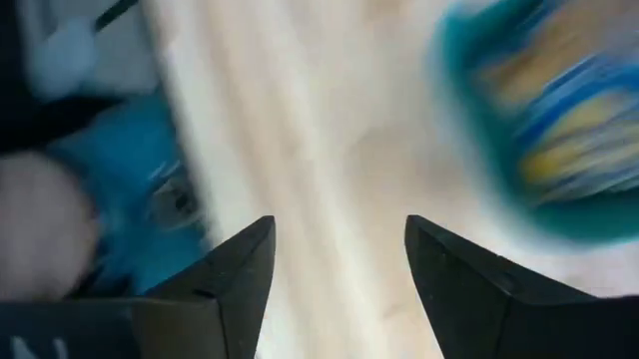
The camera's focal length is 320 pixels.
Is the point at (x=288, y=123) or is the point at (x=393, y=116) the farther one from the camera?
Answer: point at (x=288, y=123)
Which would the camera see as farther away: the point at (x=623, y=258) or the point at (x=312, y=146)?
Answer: point at (x=312, y=146)
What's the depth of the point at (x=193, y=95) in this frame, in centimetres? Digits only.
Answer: 35.9
